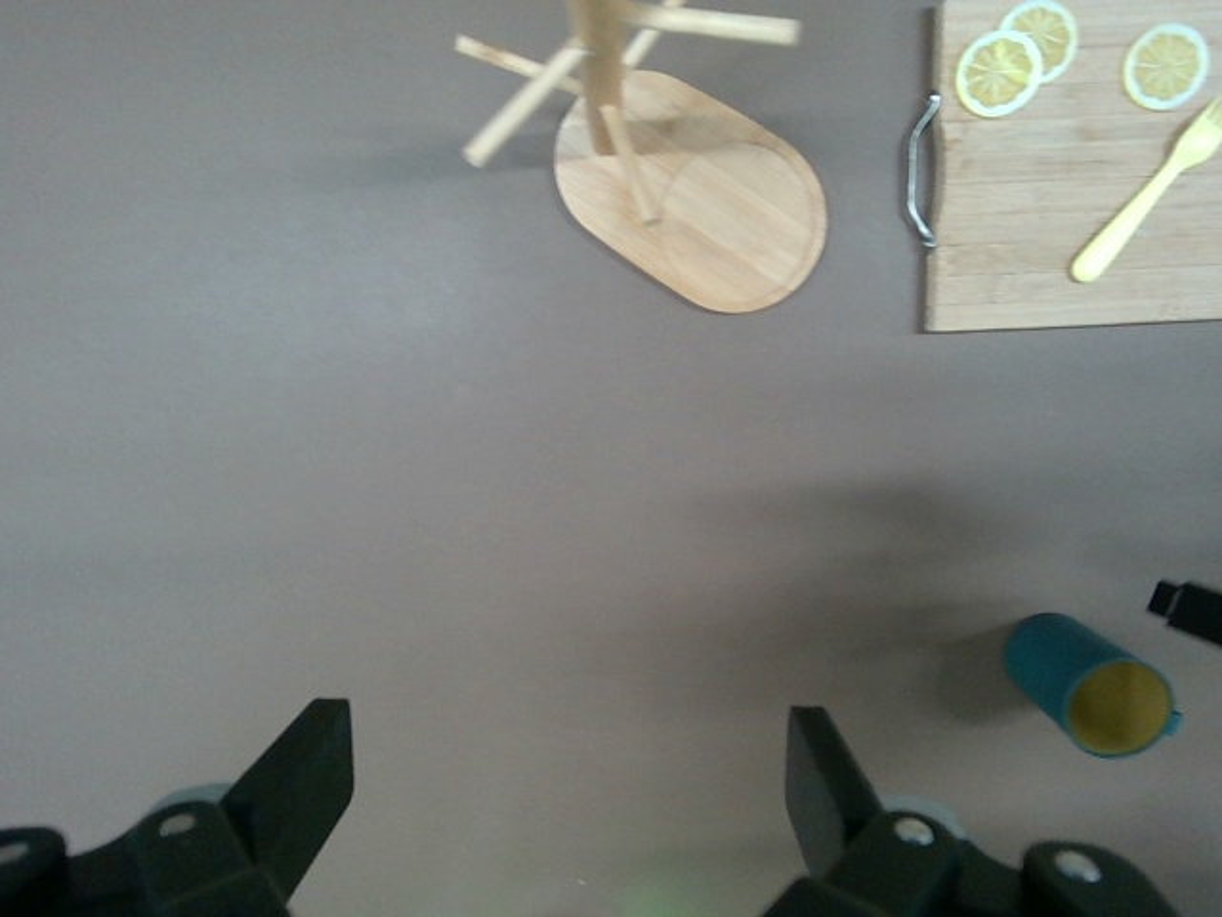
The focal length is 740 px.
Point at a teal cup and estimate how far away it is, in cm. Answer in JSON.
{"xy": [1110, 698], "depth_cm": 60.1}
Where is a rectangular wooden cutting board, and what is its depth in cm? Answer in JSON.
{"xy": [1033, 180], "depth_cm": 55.6}
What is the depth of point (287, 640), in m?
0.638
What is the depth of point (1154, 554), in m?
0.625
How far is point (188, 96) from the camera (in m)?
0.556
